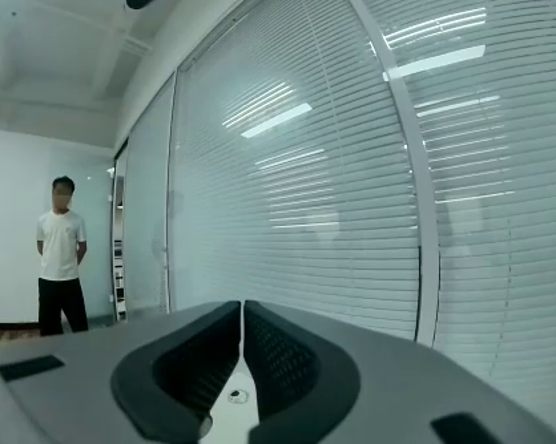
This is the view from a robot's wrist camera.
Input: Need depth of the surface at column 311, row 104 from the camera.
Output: Depth: 51.1cm.
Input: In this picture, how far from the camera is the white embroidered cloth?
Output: I don't see the white embroidered cloth anywhere in the frame.
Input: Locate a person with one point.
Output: column 64, row 258
